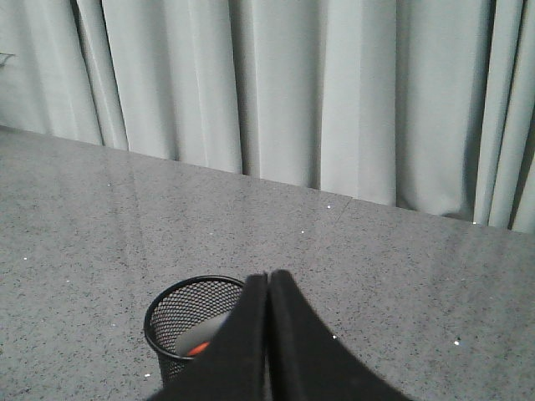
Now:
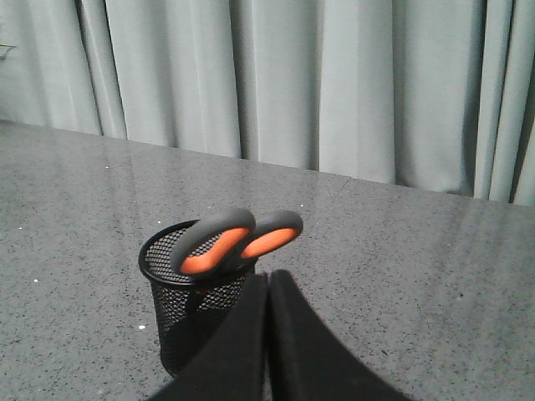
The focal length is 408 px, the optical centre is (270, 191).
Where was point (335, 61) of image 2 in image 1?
[337, 83]
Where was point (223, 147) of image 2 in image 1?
[224, 161]
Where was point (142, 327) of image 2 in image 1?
[147, 375]
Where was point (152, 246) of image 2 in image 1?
[156, 307]
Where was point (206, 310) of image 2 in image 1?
hidden
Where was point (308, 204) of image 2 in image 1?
[308, 230]
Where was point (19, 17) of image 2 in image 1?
[17, 25]
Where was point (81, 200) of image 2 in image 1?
[84, 224]
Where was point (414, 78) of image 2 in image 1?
[416, 101]
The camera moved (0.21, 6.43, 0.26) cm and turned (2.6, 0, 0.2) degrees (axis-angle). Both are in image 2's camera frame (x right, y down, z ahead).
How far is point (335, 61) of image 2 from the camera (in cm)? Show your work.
Same point in image 1: (337, 83)
Lens distortion: small
With the camera's turn undone = (337, 83) rotated by (-2.6, 0, -0.2) degrees = (336, 102)
Parallax in y = 102 - 61 = 41 px
Pixels from centre = 102 - 191 = -89 px
Depth = (focal length * move down - pixels from centre * move ahead) / parallax = (408 * 6.43 - (-89) * 0.26) / 41 = (2623.44 - (-23.14)) / 41 = 2646.58 / 41 = 64.6 cm
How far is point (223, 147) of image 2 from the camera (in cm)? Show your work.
Same point in image 1: (224, 161)
Lens distortion: small
With the camera's turn undone = (224, 161) rotated by (-2.6, 0, -0.2) degrees = (224, 180)
Parallax in y = 180 - 147 = 33 px
Pixels from centre = 180 - 191 = -11 px
Depth = (focal length * move down - pixels from centre * move ahead) / parallax = (408 * 6.43 - (-11) * 0.26) / 33 = (2623.44 - (-2.86)) / 33 = 2626.3 / 33 = 79.6 cm
